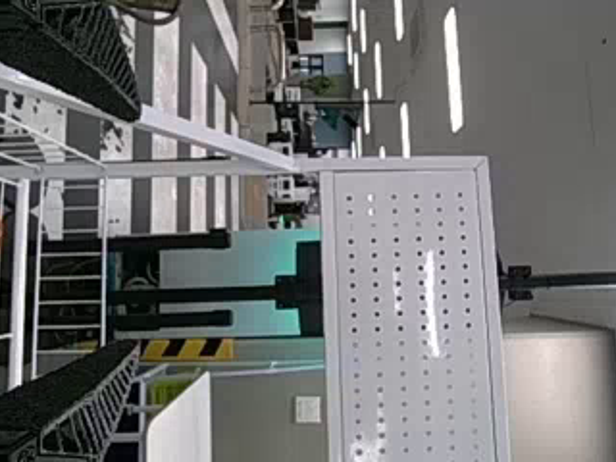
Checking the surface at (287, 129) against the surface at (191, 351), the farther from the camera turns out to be the surface at (287, 129).
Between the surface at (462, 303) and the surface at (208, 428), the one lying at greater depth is the surface at (208, 428).
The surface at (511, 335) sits 2.06 m from the camera.
